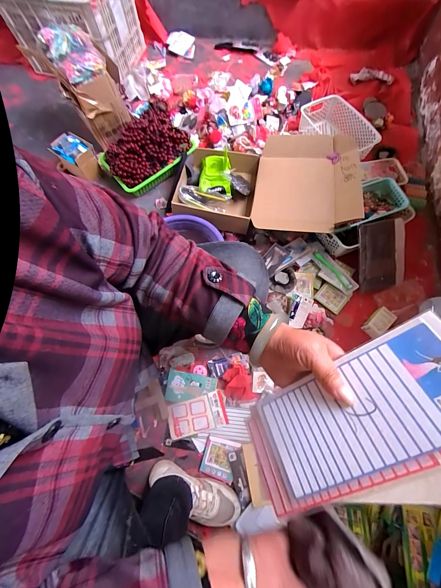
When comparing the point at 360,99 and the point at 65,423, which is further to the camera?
the point at 360,99

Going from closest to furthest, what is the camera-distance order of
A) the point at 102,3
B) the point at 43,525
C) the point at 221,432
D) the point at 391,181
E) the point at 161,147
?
the point at 43,525, the point at 221,432, the point at 391,181, the point at 161,147, the point at 102,3

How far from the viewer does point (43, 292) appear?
0.682 ft

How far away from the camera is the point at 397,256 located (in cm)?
86.8

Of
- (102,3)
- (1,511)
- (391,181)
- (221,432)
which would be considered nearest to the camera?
(1,511)

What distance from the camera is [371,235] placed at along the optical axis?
0.803m

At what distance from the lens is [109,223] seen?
0.871ft

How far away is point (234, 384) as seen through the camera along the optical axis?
73.5 cm

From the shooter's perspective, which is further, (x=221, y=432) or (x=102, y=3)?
(x=102, y=3)

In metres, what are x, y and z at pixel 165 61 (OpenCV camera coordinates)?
(-0.304, -1.274, 1.425)

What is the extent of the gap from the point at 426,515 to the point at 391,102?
1507 millimetres

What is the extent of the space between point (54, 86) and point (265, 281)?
177.1 centimetres

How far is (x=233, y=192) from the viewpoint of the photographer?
969 mm

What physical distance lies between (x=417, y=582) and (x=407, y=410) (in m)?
0.637

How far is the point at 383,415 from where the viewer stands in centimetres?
23.3

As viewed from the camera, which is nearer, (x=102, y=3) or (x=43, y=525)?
(x=43, y=525)

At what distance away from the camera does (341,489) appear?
0.229 meters

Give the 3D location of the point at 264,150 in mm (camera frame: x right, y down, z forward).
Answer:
(173, -557, 1014)

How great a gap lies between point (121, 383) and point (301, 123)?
1.207 m

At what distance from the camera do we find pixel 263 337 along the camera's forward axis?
0.992ft

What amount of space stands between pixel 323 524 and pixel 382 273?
75.9cm

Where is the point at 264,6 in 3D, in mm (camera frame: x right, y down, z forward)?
(203, -1334, 1206)

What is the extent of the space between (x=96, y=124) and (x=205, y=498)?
130.5 cm
